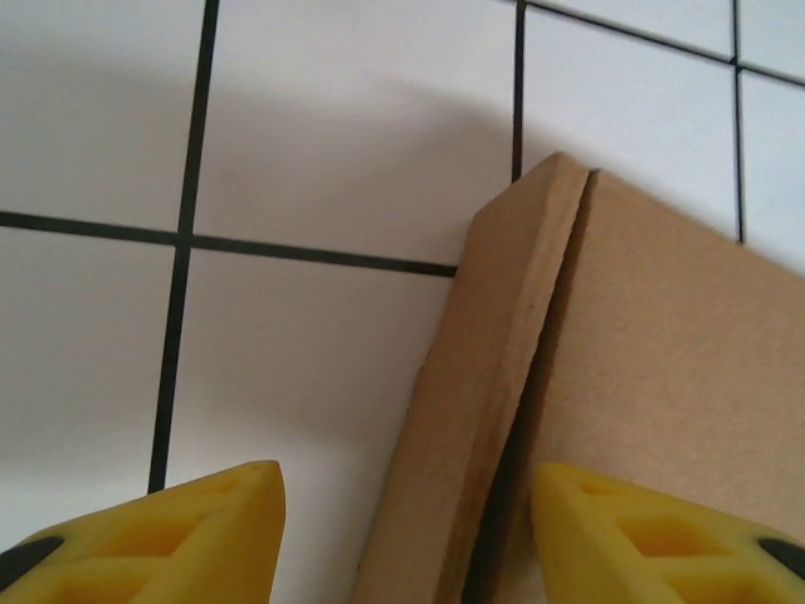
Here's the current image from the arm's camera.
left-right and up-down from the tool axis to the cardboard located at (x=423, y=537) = Right by 0.1 in, down by 0.6 in.
